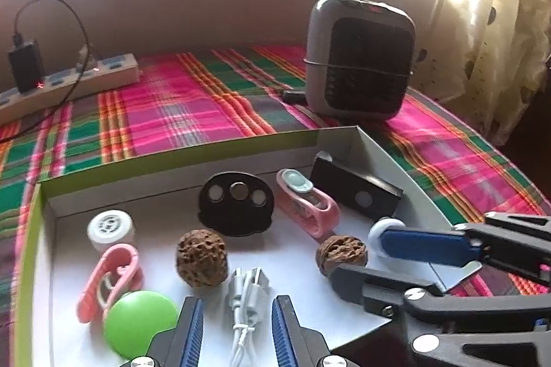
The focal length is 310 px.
One statement says the green disc is right of the image centre; another says it is left. Which should be accepted, the second or the first?
(A) the first
(B) the second
Answer:
B
After a left-right flip of the image, is the grey fan heater to the right or left of the green disc?
(A) left
(B) right
Answer:
A
Judging sizes from this photo as if everything were the same distance away, would you overestimate or underestimate the size of the grey fan heater relative to the green disc?
(A) underestimate
(B) overestimate
Answer:
A
If a caption for this image read 'the grey fan heater is on the right, the rough walnut is on the left', would the caption contain an error?
(A) no
(B) yes
Answer:
A
Does the plugged charger come before or after the image centre in a right-to-left scan?
(A) after
(B) before
Answer:
A
To touch the plugged charger, would the camera have to travel farther than the green disc is from it?
(A) yes
(B) no
Answer:
A
